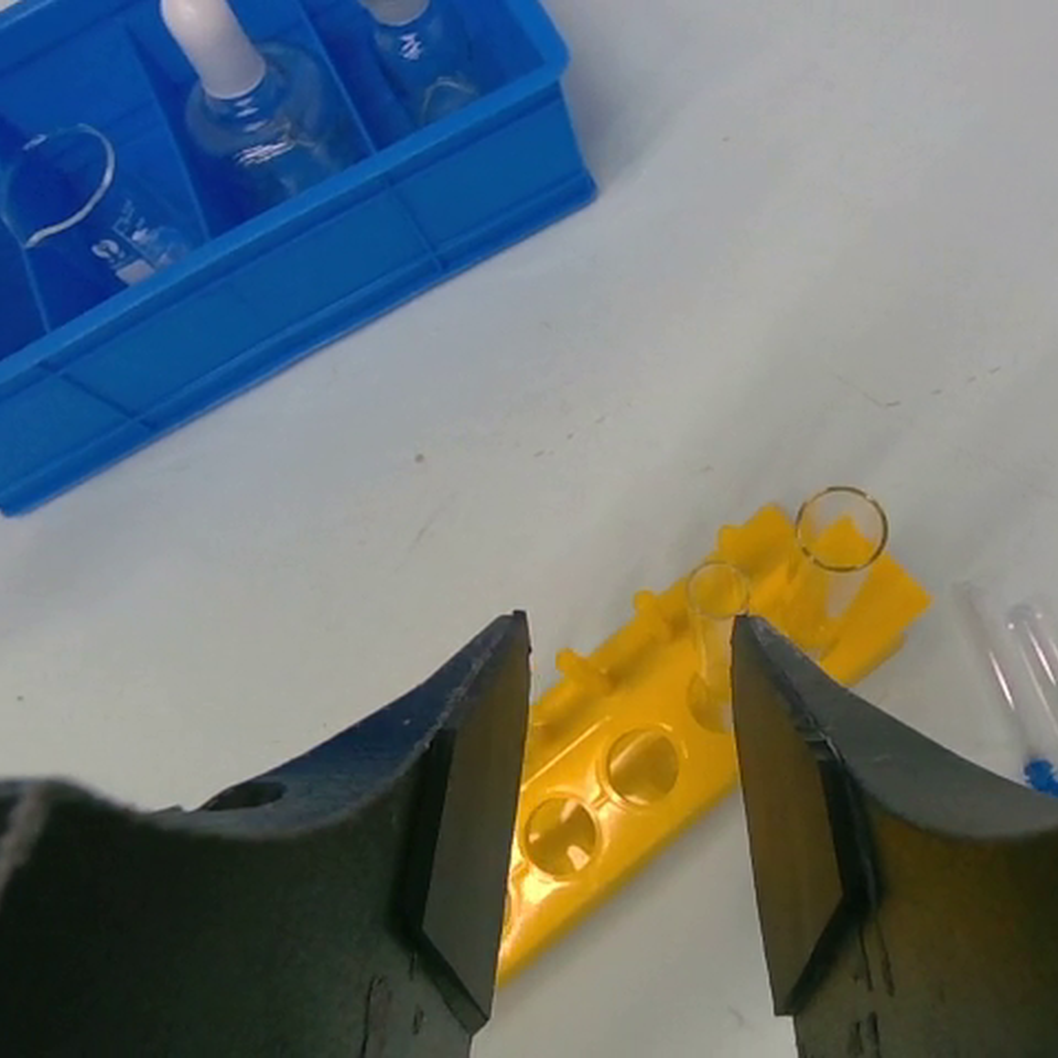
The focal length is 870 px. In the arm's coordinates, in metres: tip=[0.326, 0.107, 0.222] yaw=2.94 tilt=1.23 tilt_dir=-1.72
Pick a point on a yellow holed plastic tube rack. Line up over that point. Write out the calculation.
Yellow holed plastic tube rack: at (622, 770)
Where the gripper would land: (687, 722)
Gap right in the picture ≈ -0.020 m
Gap up in the picture ≈ -0.013 m
Picture right, in the arm's axes = (cos(yaw), sin(yaw)) = (cos(2.94), sin(2.94)) = (-0.980, 0.200)
Picture up, in the arm's axes = (-sin(yaw), cos(yaw)) = (-0.200, -0.980)
Move = gap right · picture right + gap up · picture up = -0.020 · (-0.980, 0.200) + (-0.013) · (-0.200, -0.980) = (0.022, 0.009) m
Target = tip + move = (0.326, 0.107) + (0.022, 0.009) = (0.348, 0.116) m
Length of the move = √(0.022² + 0.009²) = 0.024 m
Lined up before the move (within 0.02 m)? 0.024 ≥ 0.02, so no
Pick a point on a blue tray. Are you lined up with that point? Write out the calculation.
Blue tray: at (49, 375)
Where the gripper would land: (687, 722)
Gap right in the picture ≈ -0.264 m
Gap up in the picture ≈ 0.148 m
Picture right, in the arm's axes = (cos(yaw), sin(yaw)) = (cos(2.94), sin(2.94)) = (-0.980, 0.200)
Picture up, in the arm's axes = (-sin(yaw), cos(yaw)) = (-0.200, -0.980)
Move = gap right · picture right + gap up · picture up = -0.264 · (-0.980, 0.200) + 0.148 · (-0.200, -0.980) = (0.229, -0.198) m
Target = tip + move = (0.326, 0.107) + (0.229, -0.198) = (0.555, -0.091) m
Length of the move = √(0.229² + (-0.198)²) = 0.303 m
Lined up (within 0.02 m)? 0.303 ≥ 0.02, so no
